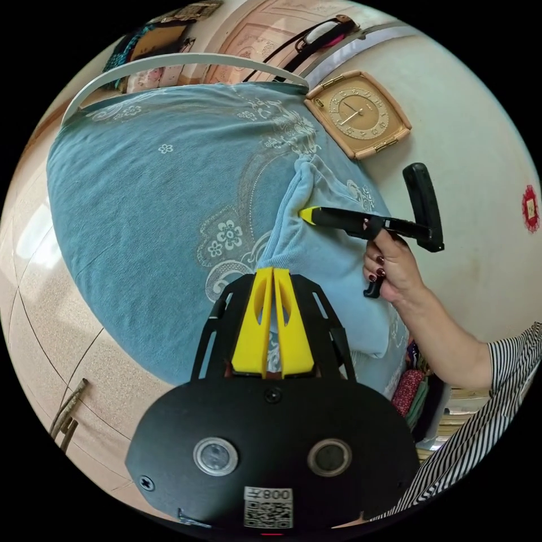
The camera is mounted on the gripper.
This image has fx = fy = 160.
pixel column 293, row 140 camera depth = 44.7 cm.
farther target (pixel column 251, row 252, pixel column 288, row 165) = Pixel column 288, row 165.
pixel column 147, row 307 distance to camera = 18.9 cm.
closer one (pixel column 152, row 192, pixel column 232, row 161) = Pixel column 152, row 192.
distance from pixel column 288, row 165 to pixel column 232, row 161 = 19.0 cm.
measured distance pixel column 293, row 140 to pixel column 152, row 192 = 50.4 cm.
